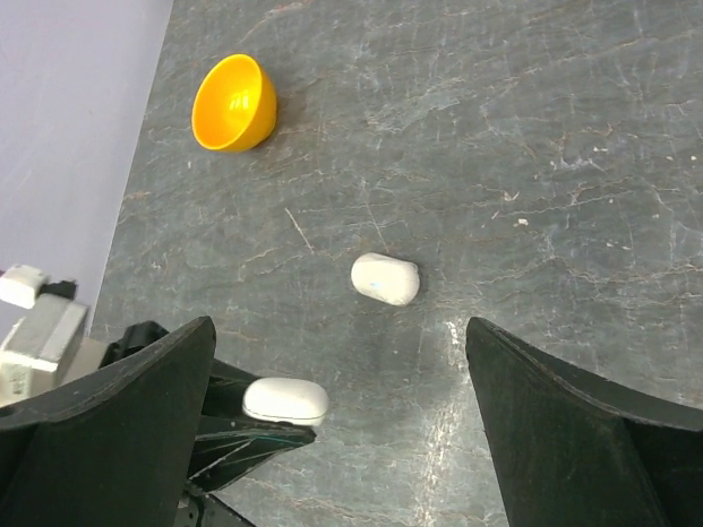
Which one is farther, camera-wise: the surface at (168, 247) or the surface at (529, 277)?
the surface at (168, 247)
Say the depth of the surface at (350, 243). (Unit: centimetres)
44.5 centimeters
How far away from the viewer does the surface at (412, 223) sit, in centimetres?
41.2 centimeters
